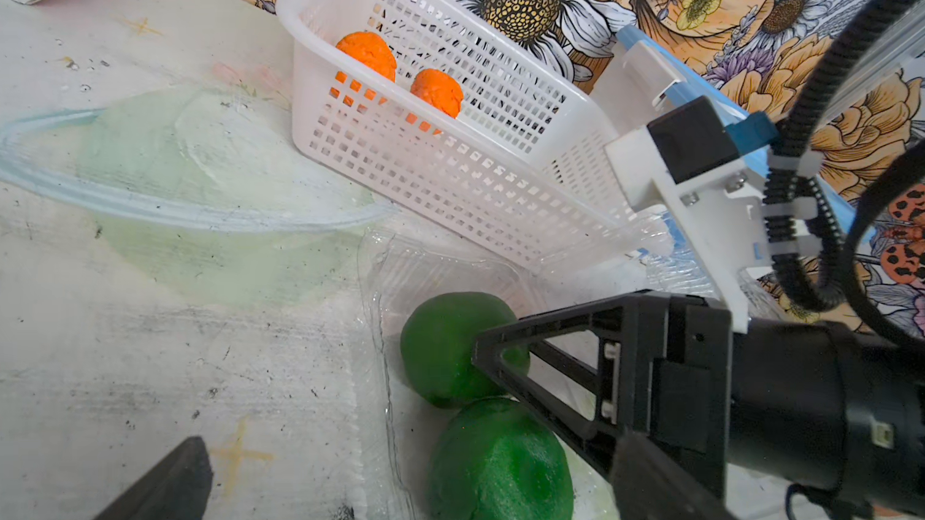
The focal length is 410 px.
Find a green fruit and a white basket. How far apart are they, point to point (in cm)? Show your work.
Green fruit: pixel (502, 489), depth ≈ 19.0 cm
White basket: pixel (510, 179), depth ≈ 29.9 cm
Gap in the image plane ≈ 14.8 cm
Depth gap = 29.9 − 19.0 = 10.9 cm
Total distance = √(gap in the image plane² + depth gap²) = √(14.8² + 10.9²) = 18.4 cm
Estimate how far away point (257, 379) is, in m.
0.213
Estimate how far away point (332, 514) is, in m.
0.193
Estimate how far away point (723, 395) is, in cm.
14.3
